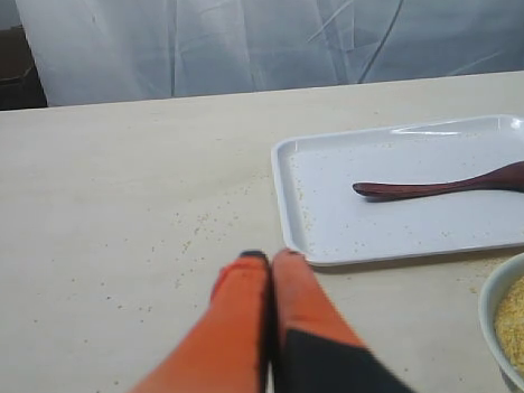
what correction lines the end effector up with the bowl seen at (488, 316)? horizontal and vertical
Report lengths in millimetres. Count right and up as positive.
[126, -134]
Is the tray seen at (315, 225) positioned to the left or right of the gripper in this frame?
right
What's the range from the camera to the tray, in millimetres?
467
how much further does the gripper need to advance to be level with the bowl
Report lengths in millimetres.
165
